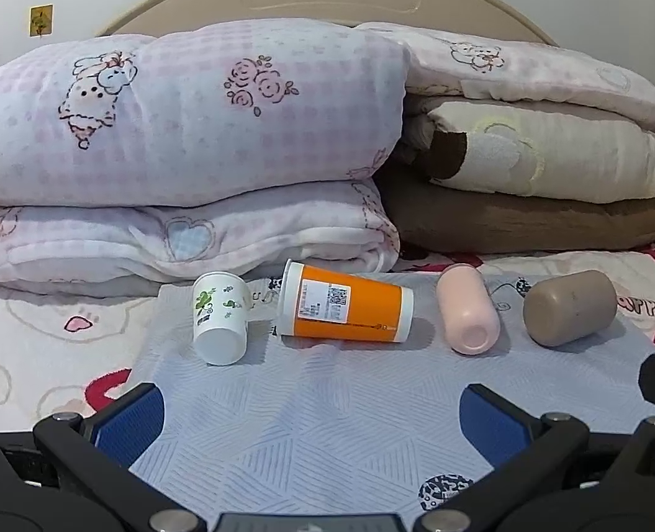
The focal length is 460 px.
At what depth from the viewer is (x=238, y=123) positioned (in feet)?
1.665

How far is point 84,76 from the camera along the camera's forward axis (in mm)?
491

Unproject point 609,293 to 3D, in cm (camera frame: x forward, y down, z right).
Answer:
(46.2, 2.9, 32.5)

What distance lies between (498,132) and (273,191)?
35.1 centimetres

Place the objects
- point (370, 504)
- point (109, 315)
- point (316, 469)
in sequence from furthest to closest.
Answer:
point (109, 315) > point (316, 469) > point (370, 504)

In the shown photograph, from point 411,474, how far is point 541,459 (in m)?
0.282

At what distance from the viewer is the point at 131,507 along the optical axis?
0.199 feet

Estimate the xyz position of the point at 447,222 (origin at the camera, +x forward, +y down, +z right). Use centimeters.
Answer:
(70.3, -6.8, 18.6)

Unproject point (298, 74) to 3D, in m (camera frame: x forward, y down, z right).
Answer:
(0.506, -0.223, -0.032)

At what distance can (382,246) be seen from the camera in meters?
0.612

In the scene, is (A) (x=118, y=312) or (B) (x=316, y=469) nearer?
(B) (x=316, y=469)

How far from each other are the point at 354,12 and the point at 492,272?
67.1cm

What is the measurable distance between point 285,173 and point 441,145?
0.833 ft

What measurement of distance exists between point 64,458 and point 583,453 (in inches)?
4.11

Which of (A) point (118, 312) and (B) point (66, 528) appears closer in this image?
(B) point (66, 528)

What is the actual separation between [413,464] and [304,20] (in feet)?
1.884

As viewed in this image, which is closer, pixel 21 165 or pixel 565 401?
pixel 565 401

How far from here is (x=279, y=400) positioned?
15.82 inches

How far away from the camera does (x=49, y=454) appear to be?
0.075m

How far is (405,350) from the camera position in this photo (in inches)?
18.68

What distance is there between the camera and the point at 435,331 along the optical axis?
0.505 m

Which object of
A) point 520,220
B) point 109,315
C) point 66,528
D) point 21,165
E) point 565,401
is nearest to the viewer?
point 66,528

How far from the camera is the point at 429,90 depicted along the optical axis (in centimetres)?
66.5
